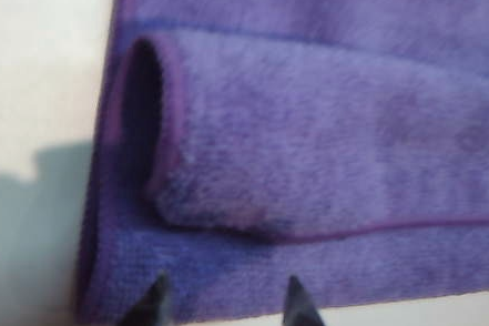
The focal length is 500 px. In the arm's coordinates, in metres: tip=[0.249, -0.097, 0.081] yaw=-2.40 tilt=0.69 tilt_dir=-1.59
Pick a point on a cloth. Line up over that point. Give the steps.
Cloth: at (363, 92)
Spot straight below the gripper: (152, 225)
Gap right in the image ≈ 0.059 m
Gap up in the image ≈ 0.037 m
Image right, in the arm's axes = (cos(yaw), sin(yaw)) = (cos(-2.40), sin(-2.40)) = (-0.737, -0.675)
Image up, in the arm's axes = (-sin(yaw), cos(yaw)) = (0.675, -0.737)
Move = gap right × image right + gap up × image up = 0.059 × (-0.737, -0.675) + 0.037 × (0.675, -0.737) = (-0.019, -0.067) m
New position = tip + move = (0.249, -0.097) + (-0.019, -0.067) = (0.230, -0.164) m
Length of the move = √((-0.019)² + (-0.067)²) = 0.070 m
Lined up to begin with (within 0.02 m)? 0.070 ≥ 0.02, so no
